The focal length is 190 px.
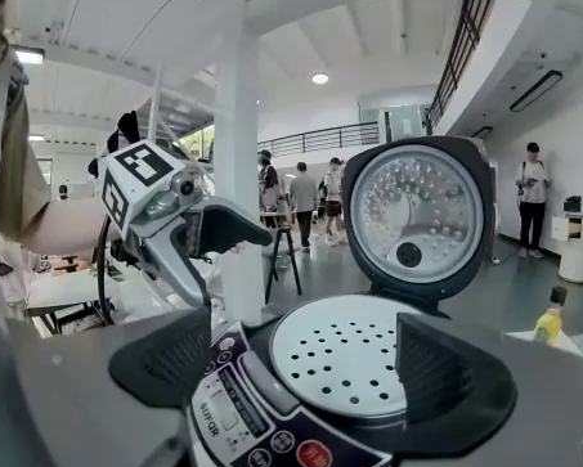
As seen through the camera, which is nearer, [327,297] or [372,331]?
[372,331]

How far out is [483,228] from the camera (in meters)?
0.194

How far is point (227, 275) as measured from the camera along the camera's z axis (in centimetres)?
137.7

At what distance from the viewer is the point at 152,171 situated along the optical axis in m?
0.180

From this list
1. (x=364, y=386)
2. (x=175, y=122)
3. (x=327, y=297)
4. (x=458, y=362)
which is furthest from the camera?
(x=175, y=122)

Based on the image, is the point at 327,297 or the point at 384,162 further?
the point at 327,297

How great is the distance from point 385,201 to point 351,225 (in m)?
0.089

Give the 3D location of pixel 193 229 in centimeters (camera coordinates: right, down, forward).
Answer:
(-13.2, -0.4, 24.7)

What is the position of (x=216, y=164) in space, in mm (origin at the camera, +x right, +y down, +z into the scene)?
(-525, -477, 1254)

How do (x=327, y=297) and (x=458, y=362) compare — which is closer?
(x=458, y=362)

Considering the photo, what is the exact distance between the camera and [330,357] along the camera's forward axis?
25.5cm

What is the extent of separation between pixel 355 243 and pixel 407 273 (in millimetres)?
117

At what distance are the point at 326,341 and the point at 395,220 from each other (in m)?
0.238

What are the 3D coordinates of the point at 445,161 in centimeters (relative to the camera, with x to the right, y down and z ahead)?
(21.7, -9.9, 21.4)

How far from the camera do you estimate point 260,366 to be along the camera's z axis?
164 mm

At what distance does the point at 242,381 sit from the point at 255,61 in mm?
1839

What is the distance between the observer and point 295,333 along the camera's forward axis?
0.298 metres

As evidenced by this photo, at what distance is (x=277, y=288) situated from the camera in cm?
198.7

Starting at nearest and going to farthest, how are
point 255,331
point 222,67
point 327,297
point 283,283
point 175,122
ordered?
point 255,331 → point 327,297 → point 222,67 → point 175,122 → point 283,283

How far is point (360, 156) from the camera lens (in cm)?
32.1

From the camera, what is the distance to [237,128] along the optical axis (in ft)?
3.836

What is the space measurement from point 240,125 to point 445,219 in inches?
51.93

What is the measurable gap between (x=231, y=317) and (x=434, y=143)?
1606 mm
